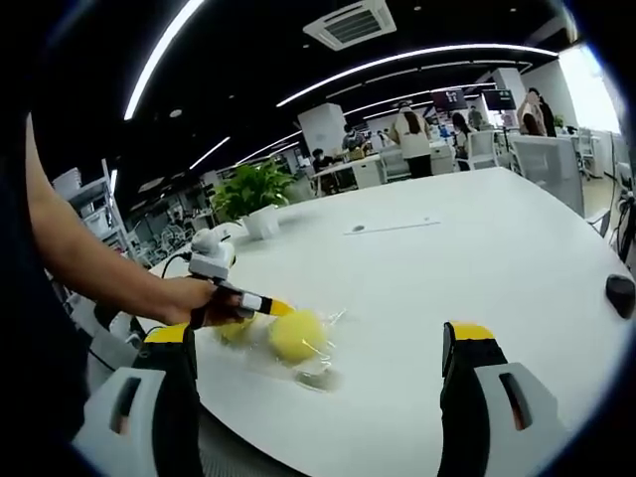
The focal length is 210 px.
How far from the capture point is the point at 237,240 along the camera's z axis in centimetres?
104.8

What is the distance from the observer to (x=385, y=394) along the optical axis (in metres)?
0.175

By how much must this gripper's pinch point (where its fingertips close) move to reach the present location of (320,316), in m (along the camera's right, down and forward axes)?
(-0.010, 0.086, 0.215)

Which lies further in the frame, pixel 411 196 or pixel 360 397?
pixel 411 196

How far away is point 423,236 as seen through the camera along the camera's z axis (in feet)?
1.522

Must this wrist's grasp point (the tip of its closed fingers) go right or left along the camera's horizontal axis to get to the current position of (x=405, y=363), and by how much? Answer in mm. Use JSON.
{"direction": "right", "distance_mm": 93}

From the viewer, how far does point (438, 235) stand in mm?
441

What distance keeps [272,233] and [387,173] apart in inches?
103.99

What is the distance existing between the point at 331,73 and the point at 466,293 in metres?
4.279

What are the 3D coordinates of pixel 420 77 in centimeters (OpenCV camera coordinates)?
(272.0, -423.4, 393.1)

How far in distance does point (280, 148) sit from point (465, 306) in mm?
6010

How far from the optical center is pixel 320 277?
46.2 centimetres

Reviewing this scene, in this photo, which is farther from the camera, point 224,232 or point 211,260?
point 224,232

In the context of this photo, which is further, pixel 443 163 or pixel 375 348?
pixel 443 163

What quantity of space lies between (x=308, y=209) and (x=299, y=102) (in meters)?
4.745

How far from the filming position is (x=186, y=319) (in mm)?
245

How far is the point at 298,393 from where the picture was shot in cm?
21.0

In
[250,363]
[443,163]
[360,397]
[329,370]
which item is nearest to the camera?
[360,397]

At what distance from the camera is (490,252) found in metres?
0.303

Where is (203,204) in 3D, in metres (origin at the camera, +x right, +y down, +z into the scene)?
(-3.600, -0.945, 5.738)

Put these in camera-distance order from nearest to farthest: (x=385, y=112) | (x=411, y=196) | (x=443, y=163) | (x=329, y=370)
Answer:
1. (x=329, y=370)
2. (x=411, y=196)
3. (x=443, y=163)
4. (x=385, y=112)

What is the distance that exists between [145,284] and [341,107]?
657.7cm

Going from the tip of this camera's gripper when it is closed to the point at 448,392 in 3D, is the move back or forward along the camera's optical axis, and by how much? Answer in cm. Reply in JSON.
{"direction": "back", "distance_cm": 7.4}

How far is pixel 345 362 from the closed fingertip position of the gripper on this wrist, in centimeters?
15.9

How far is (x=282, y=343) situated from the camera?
262 mm

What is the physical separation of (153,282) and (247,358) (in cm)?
19.2

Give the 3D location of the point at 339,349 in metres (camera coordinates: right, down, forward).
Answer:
(0.028, 0.161, 0.262)
